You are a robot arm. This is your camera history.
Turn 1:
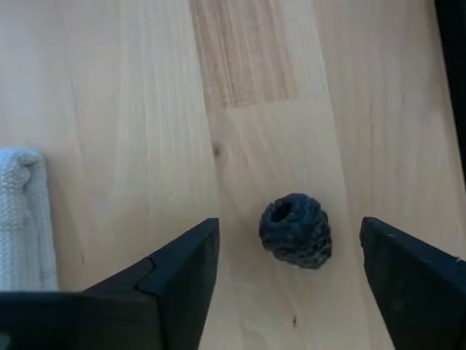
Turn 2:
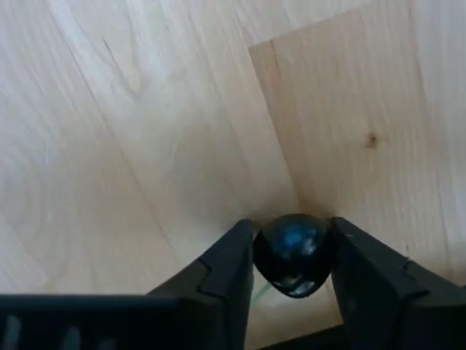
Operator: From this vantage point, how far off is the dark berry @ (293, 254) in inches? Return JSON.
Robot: {"estimate_in": 3.4}
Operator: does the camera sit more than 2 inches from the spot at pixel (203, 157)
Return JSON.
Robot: {"estimate": true}
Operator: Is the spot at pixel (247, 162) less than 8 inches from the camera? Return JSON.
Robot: {"estimate": true}
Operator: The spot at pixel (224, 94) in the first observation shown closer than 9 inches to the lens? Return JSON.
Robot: {"estimate": true}
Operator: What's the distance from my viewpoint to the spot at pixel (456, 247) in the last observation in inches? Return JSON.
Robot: {"estimate_in": 4.3}
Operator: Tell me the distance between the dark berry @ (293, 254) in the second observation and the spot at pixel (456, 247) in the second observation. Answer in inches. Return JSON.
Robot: {"estimate_in": 2.7}
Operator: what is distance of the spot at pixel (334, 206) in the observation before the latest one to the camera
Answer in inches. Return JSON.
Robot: {"estimate_in": 4.5}
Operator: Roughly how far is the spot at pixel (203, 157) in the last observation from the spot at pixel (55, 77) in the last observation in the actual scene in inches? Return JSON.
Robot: {"estimate_in": 1.9}
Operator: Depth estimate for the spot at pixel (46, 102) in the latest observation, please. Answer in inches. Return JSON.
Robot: {"estimate_in": 3.7}
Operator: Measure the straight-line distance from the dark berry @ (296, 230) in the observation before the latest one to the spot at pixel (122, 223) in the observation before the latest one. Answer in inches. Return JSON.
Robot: {"estimate_in": 2.5}
